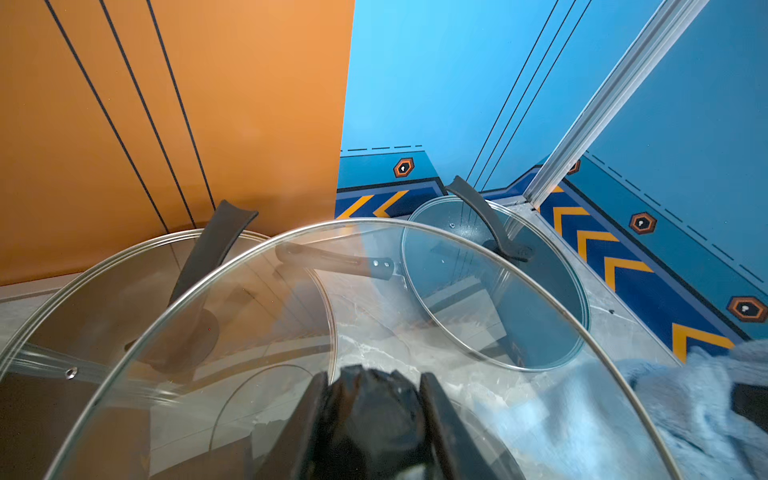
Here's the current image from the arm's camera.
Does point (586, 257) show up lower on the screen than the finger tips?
no
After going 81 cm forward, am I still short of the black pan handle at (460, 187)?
no
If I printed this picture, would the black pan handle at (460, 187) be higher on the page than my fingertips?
yes
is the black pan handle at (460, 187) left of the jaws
no
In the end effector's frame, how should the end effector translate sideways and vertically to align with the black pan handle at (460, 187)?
right by 12.9 cm and down by 3.4 cm
